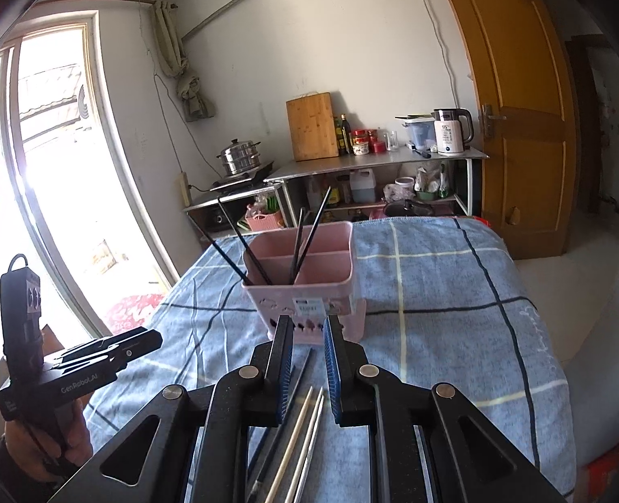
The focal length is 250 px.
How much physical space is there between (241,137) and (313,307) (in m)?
1.736

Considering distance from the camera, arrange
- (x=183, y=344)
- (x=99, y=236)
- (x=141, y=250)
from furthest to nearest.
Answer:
(x=99, y=236), (x=141, y=250), (x=183, y=344)

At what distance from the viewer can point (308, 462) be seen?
19.3cm

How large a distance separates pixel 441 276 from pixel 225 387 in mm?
409

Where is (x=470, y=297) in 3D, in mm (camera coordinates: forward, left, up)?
(327, -251, -70)

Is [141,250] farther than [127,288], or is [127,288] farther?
[127,288]

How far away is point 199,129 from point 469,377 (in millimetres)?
2070

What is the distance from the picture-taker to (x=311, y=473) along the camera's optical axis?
182mm

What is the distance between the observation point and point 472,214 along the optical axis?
1134mm

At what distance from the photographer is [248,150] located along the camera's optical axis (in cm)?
144.6

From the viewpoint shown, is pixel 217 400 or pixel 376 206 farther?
pixel 376 206

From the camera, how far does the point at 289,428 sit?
236 mm

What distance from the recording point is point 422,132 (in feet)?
3.910

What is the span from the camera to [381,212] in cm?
151.8

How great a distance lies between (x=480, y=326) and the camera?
0.912 ft

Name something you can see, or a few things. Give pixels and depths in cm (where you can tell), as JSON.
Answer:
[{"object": "window", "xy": [52, 171]}, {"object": "metal counter", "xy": [369, 163], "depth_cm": 119.0}, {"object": "pink compartmented utensil holder", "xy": [304, 281]}]

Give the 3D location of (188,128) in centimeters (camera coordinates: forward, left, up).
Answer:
(154.0, 88.8, 92.6)

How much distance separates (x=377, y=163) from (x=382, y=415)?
121.3 centimetres
